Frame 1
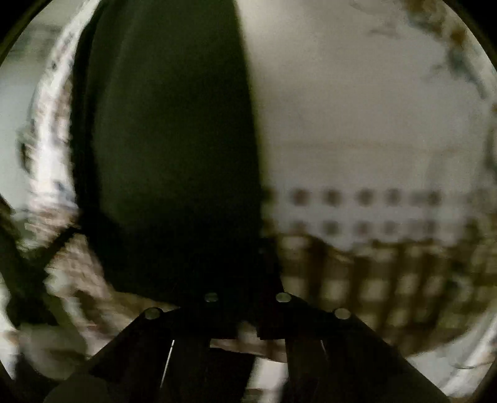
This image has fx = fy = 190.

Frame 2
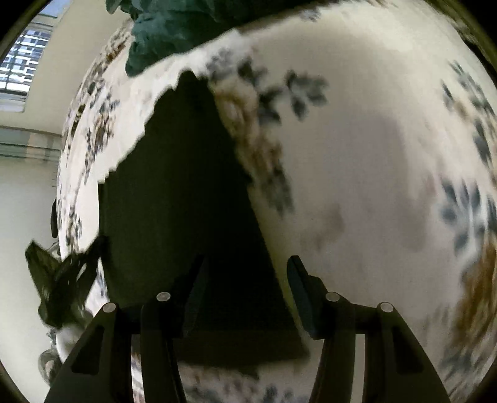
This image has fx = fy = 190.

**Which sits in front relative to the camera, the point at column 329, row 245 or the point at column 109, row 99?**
the point at column 329, row 245

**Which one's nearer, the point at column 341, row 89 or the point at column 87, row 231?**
the point at column 341, row 89

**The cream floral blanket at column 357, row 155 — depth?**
16.2cm

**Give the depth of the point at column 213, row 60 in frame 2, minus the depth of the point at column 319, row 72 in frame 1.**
13.9cm

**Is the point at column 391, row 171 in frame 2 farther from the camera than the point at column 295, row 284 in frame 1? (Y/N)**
Y

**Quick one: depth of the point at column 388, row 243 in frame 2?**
14.9cm

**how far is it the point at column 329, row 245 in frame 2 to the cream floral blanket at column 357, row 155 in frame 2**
9.3cm

